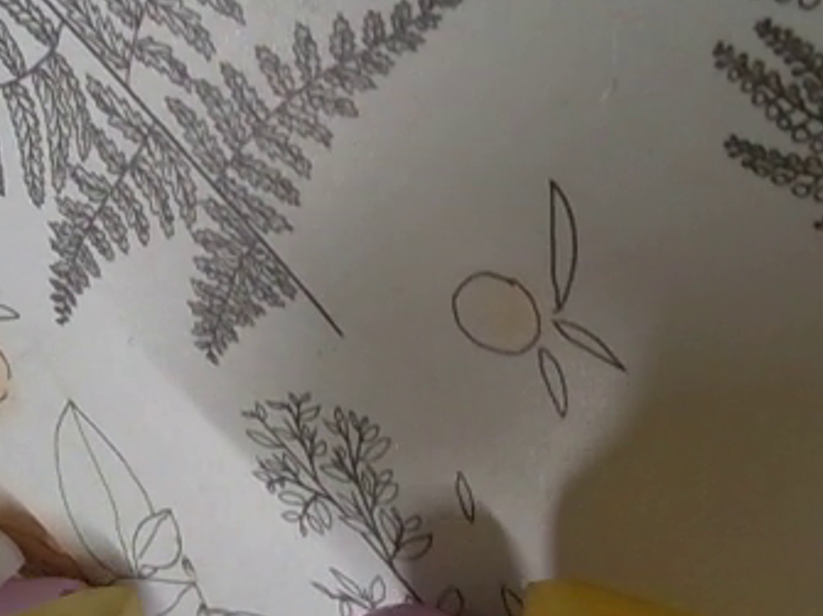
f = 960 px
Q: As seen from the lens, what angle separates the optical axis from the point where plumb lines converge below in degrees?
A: 32
